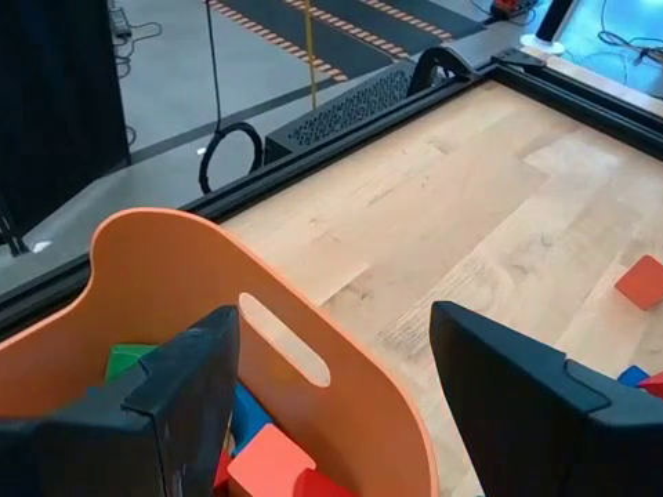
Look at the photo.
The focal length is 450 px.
<question>If the orange bin at 173,268 were pushed to the orange block at 649,282, would it move closer to the viewer or farther from the viewer?</question>
<answer>farther</answer>
<question>If the robot picked up the orange bin at 173,268, which horizontal direction would it need to carry it to reach the orange block at 649,282?</question>
<answer>right</answer>
